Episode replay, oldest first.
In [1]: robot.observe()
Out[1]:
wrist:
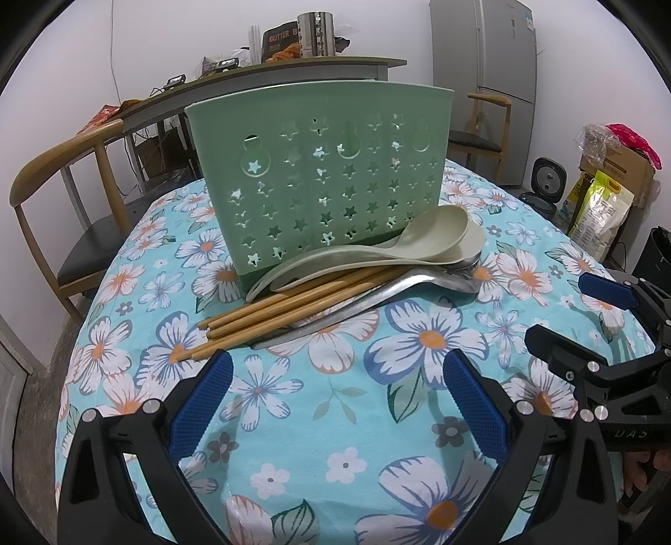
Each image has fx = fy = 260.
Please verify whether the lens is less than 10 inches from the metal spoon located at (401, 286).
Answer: yes
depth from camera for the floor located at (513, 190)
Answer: about 61.6 inches
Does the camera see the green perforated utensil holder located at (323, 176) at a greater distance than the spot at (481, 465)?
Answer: yes
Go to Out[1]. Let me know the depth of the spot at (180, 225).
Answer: about 11.3 inches
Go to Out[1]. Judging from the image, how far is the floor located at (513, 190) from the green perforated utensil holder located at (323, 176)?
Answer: about 82.0 inches
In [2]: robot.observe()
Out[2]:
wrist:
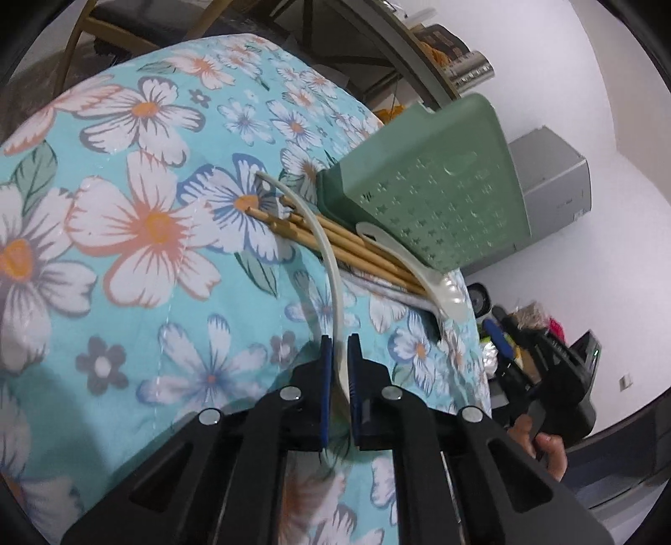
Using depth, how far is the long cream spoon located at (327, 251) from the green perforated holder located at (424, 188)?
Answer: about 3.8 inches
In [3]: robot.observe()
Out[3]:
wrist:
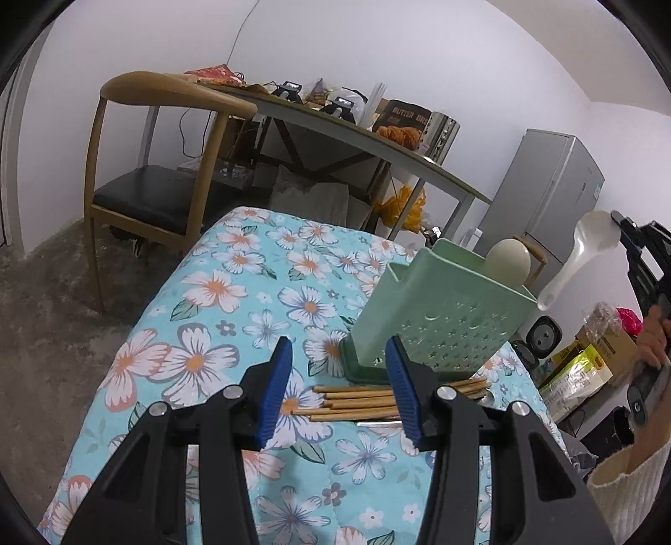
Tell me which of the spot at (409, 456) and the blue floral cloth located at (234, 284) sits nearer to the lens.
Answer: the spot at (409, 456)
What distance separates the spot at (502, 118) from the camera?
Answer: about 59.6 inches
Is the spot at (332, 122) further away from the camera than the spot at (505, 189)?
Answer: no
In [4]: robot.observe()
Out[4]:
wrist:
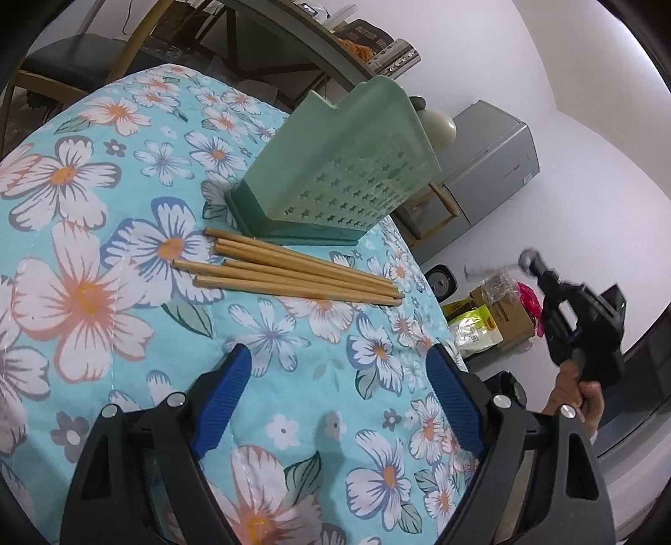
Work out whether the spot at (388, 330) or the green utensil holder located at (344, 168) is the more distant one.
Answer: the spot at (388, 330)
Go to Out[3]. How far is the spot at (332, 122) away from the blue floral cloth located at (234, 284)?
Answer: about 21.4 inches
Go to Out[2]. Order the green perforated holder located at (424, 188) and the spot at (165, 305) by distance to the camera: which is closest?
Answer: the spot at (165, 305)
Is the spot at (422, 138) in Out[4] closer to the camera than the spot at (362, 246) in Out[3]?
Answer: yes
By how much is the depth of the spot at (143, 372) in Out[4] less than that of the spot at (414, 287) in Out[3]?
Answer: 4.2 inches
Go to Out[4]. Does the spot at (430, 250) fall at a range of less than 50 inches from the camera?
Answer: no
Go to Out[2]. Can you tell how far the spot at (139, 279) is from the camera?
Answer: about 2.8 inches
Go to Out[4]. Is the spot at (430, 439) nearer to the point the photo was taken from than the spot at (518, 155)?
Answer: yes
